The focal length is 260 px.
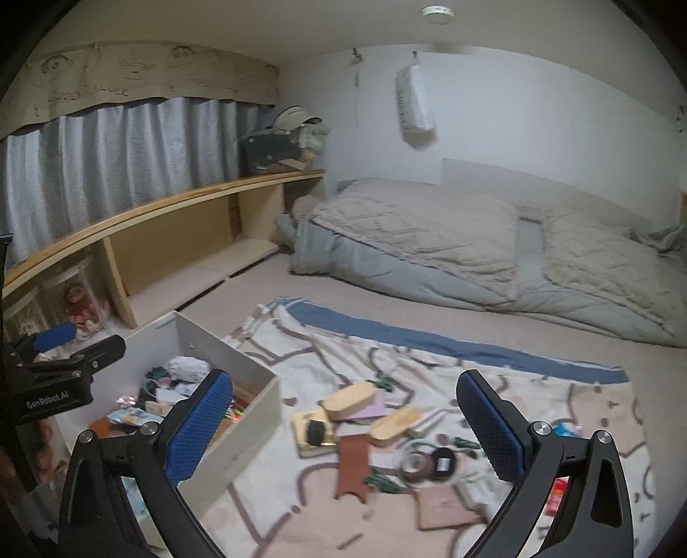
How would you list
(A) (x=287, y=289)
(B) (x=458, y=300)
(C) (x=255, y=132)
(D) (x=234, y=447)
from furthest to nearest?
(C) (x=255, y=132) → (A) (x=287, y=289) → (B) (x=458, y=300) → (D) (x=234, y=447)

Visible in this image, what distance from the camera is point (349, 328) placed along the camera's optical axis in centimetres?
59.1

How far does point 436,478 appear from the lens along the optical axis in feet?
0.939

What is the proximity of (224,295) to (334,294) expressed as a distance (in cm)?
32.9

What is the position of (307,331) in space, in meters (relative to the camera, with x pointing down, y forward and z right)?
(0.079, 0.559, -0.082)

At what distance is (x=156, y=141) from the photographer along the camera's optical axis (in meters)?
0.652

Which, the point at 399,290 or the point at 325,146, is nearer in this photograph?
the point at 399,290

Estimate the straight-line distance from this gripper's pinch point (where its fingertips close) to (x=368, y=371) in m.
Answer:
0.378

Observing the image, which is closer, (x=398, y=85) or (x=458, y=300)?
(x=458, y=300)

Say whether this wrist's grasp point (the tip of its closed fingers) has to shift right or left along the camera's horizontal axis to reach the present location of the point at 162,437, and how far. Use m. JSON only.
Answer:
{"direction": "left", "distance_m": 0.057}

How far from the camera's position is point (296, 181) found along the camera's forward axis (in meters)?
1.262

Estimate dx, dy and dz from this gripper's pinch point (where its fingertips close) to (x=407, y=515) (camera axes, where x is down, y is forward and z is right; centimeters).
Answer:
(24.6, 11.6, 7.8)

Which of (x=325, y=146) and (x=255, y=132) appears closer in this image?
(x=255, y=132)

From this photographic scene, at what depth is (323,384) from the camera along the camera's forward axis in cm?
46.7

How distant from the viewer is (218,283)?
79.1cm

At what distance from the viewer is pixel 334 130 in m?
1.095

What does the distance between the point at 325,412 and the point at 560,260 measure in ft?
2.676

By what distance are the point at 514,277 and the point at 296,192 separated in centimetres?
109.0

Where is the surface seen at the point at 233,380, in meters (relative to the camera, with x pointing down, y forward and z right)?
(0.147, 0.406, -0.192)

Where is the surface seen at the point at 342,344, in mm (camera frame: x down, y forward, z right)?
(101, 535, -6)

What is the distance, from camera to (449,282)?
0.730m

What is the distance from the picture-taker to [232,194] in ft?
3.356

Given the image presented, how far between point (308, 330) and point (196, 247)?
0.674 meters

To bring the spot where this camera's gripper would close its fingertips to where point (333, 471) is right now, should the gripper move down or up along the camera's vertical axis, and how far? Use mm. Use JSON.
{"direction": "down", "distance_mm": 212}

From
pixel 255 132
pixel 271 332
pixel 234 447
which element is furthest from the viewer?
pixel 255 132

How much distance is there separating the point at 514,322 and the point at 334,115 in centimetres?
115.1

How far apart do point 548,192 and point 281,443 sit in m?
1.238
